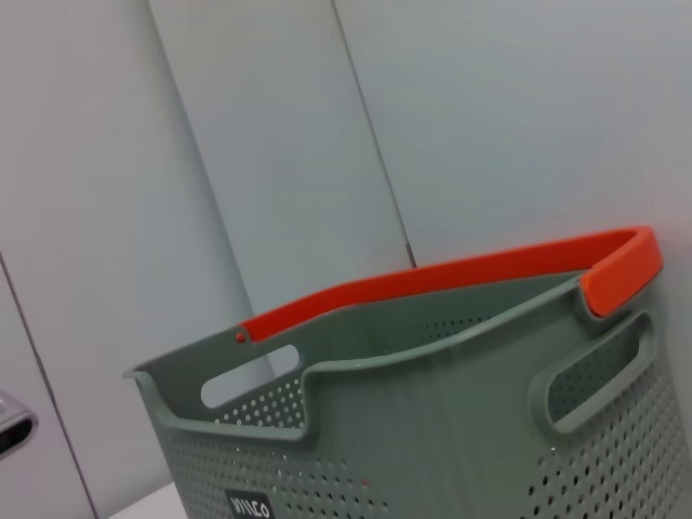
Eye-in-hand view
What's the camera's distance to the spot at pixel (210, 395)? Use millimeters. approximately 917 millimetres
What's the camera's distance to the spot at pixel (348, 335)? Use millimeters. approximately 665 millimetres
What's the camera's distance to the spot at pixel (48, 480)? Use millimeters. approximately 797 millimetres
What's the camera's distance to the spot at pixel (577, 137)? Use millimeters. approximately 442 millimetres
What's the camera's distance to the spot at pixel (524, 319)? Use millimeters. approximately 307 millimetres
